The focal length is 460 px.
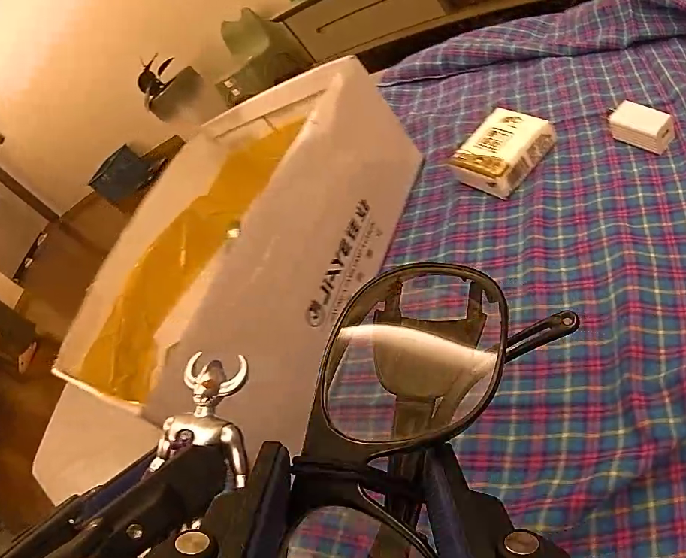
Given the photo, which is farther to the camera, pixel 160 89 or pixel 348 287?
pixel 160 89

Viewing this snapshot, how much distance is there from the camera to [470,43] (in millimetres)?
456

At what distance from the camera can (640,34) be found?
32.5 cm

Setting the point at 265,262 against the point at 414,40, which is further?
the point at 414,40

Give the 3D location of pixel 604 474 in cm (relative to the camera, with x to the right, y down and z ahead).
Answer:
(12.0, 8.6, 17.2)

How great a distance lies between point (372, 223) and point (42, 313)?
3.540m

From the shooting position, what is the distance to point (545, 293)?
0.844 ft

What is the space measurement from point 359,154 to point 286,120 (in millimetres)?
131

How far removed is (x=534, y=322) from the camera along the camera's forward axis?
0.251 meters

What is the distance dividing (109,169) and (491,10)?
9.271 feet

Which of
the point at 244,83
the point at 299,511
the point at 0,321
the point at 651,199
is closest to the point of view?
the point at 299,511

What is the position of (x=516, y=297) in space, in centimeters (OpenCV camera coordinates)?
(10.6, 1.0, 26.8)

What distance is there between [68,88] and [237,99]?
175.6cm

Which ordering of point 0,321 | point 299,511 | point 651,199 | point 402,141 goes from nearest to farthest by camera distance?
point 299,511 → point 651,199 → point 402,141 → point 0,321

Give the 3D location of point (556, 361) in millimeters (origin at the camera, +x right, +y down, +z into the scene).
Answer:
(116, 42, 229)

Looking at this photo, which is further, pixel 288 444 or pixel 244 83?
pixel 244 83

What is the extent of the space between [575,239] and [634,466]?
0.493 ft

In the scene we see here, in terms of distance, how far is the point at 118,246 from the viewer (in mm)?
403

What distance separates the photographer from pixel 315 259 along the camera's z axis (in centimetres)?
28.9

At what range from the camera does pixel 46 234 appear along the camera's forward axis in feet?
15.484

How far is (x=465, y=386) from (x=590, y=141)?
0.286 meters

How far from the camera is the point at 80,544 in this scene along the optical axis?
9.7 cm

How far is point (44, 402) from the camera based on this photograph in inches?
78.37
